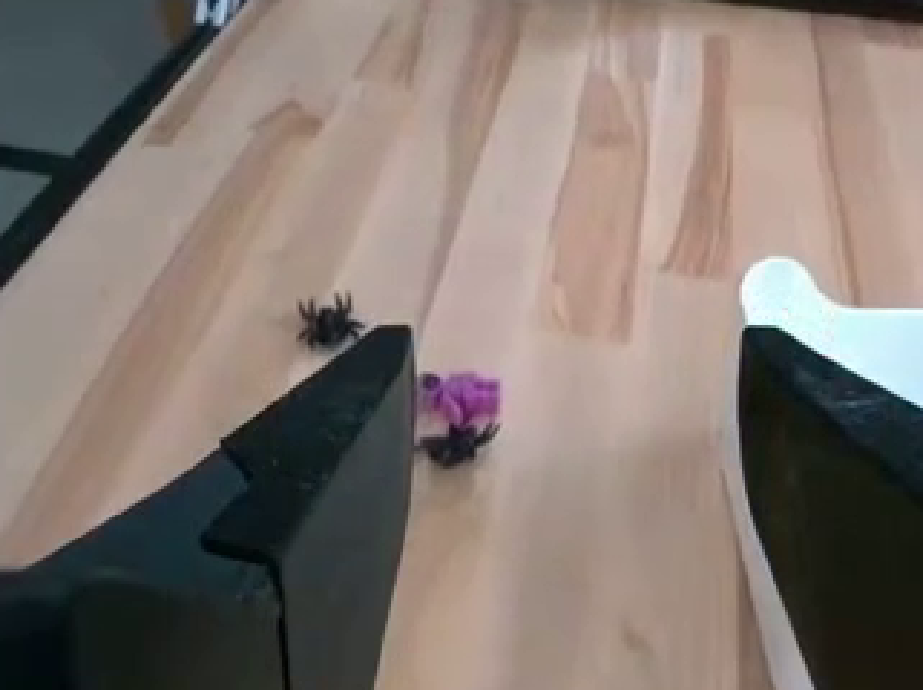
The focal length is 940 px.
| side offset from the gripper to the black spider seen at (x=329, y=326) | left 8.6 centimetres |
| end effector approach distance the black spider seen at (x=329, y=326) | 25.8 centimetres |
